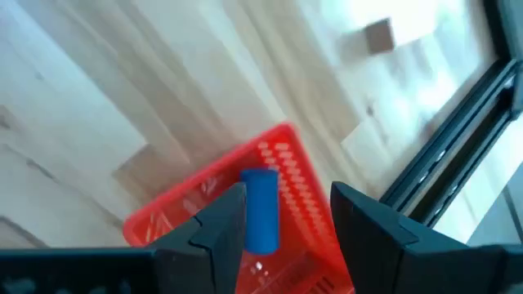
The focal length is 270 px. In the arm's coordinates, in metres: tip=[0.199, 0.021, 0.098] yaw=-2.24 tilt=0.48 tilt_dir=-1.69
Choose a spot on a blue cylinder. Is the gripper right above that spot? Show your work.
Blue cylinder: at (260, 179)
Where the gripper would land: (223, 156)
Offset right in the picture: about 0.020 m
Offset up in the picture: about -0.014 m
Picture right, in the arm's axes = (cos(yaw), sin(yaw)) = (cos(-2.24), sin(-2.24)) = (-0.620, -0.784)
Picture up, in the arm's axes = (-sin(yaw), cos(yaw)) = (0.784, -0.620)
Move = offset right * picture right + offset up * picture up = 0.020 * (-0.620, -0.784) + (-0.014) * (0.784, -0.620) = (-0.023, -0.007) m
New position = tip + move = (0.199, 0.021) + (-0.023, -0.007) = (0.176, 0.014) m
Length of the move = sqrt((-0.023)^2 + (-0.007)^2) = 0.024 m
Lined up (within 0.02 m)? 0.024 >= 0.02, so no
